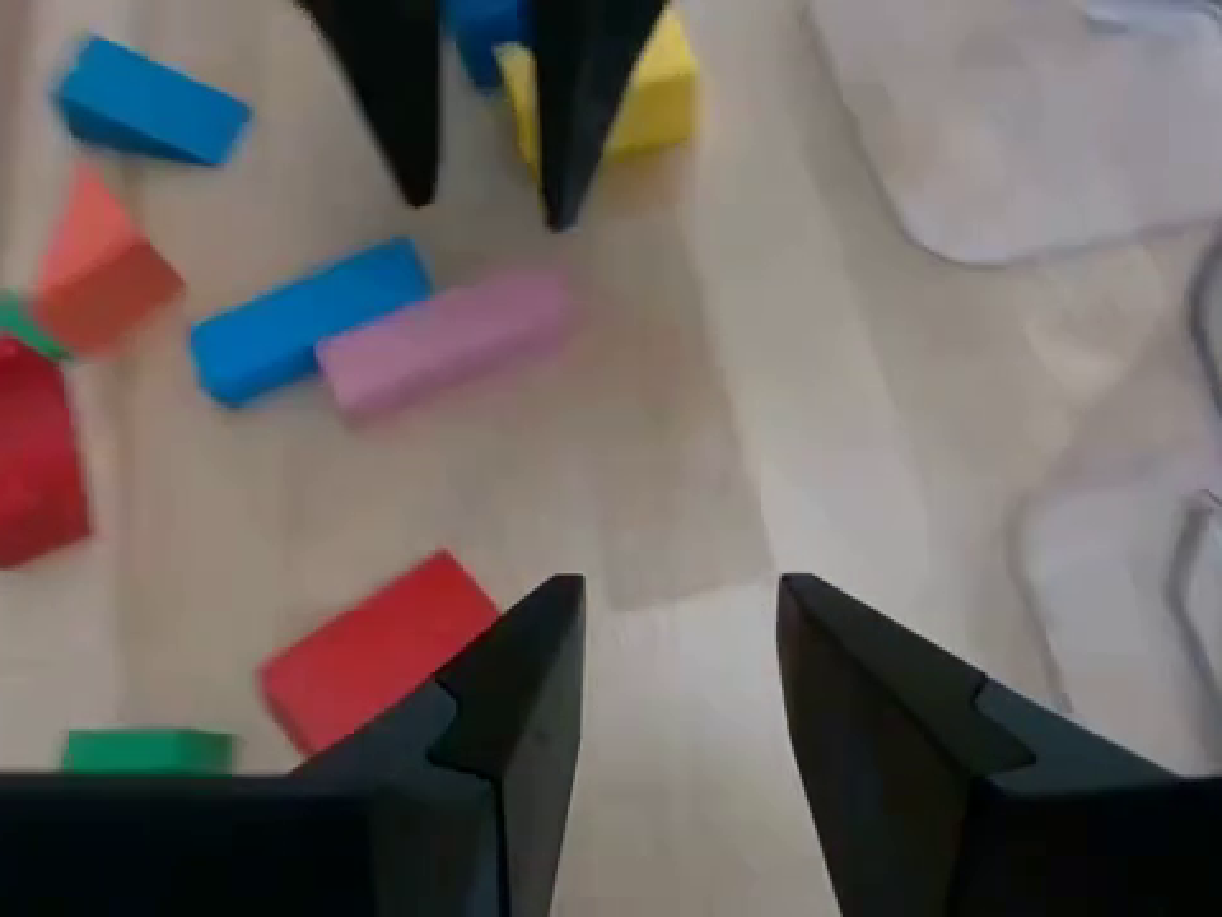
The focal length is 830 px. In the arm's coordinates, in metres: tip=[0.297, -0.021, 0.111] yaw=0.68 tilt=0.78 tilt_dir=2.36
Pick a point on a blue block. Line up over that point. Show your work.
Blue block: at (255, 342)
Going straight down, the gripper lands at: (695, 711)
Offset right in the picture ≈ -0.128 m
Offset up in the picture ≈ 0.107 m
Picture right, in the arm's axes = (cos(yaw), sin(yaw)) = (cos(0.68), sin(0.68)) = (0.778, 0.629)
Picture up, in the arm's axes = (-sin(yaw), cos(yaw)) = (-0.629, 0.778)
Move = offset right × picture right + offset up × picture up = -0.128 × (0.778, 0.629) + 0.107 × (-0.629, 0.778) = (-0.167, 0.003) m
New position = tip + move = (0.297, -0.021) + (-0.167, 0.003) = (0.130, -0.018) m
Length of the move = √((-0.167)² + 0.003²) = 0.167 m
Lined up before the move (within 0.02 m)? 0.167 ≥ 0.02, so no
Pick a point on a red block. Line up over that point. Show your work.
Red block: at (339, 676)
Going straight down, the gripper lands at: (695, 711)
Offset right in the picture ≈ -0.090 m
Offset up in the picture ≈ 0.008 m
Picture right, in the arm's axes = (cos(yaw), sin(yaw)) = (cos(0.68), sin(0.68)) = (0.778, 0.629)
Picture up, in the arm's axes = (-sin(yaw), cos(yaw)) = (-0.629, 0.778)
Move = offset right × picture right + offset up × picture up = -0.090 × (0.778, 0.629) + 0.008 × (-0.629, 0.778) = (-0.075, -0.050) m
New position = tip + move = (0.297, -0.021) + (-0.075, -0.050) = (0.222, -0.071) m
Length of the move = √((-0.075)² + (-0.050)²) = 0.090 m
Lined up before the move (within 0.02 m)? 0.090 ≥ 0.02, so no
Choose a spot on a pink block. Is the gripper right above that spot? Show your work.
Pink block: at (500, 319)
Going straight down, the gripper lands at: (695, 711)
Offset right in the picture ≈ -0.053 m
Offset up in the picture ≈ 0.112 m
Picture right, in the arm's axes = (cos(yaw), sin(yaw)) = (cos(0.68), sin(0.68)) = (0.778, 0.629)
Picture up, in the arm's axes = (-sin(yaw), cos(yaw)) = (-0.629, 0.778)
Move = offset right × picture right + offset up × picture up = -0.053 × (0.778, 0.629) + 0.112 × (-0.629, 0.778) = (-0.112, 0.054) m
New position = tip + move = (0.297, -0.021) + (-0.112, 0.054) = (0.185, 0.033) m
Length of the move = √((-0.112)² + 0.054²) = 0.124 m
Lined up (within 0.02 m)? 0.124 ≥ 0.02, so no
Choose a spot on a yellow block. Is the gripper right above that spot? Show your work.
Yellow block: at (658, 105)
Going straight down, the gripper lands at: (695, 711)
Offset right in the picture ≈ -0.004 m
Offset up in the picture ≈ 0.189 m
Picture right, in the arm's axes = (cos(yaw), sin(yaw)) = (cos(0.68), sin(0.68)) = (0.778, 0.629)
Picture up, in the arm's axes = (-sin(yaw), cos(yaw)) = (-0.629, 0.778)
Move = offset right × picture right + offset up × picture up = -0.004 × (0.778, 0.629) + 0.189 × (-0.629, 0.778) = (-0.122, 0.145) m
New position = tip + move = (0.297, -0.021) + (-0.122, 0.145) = (0.175, 0.124) m
Length of the move = √((-0.122)² + 0.145²) = 0.189 m
Lined up (within 0.02 m)? 0.189 ≥ 0.02, so no
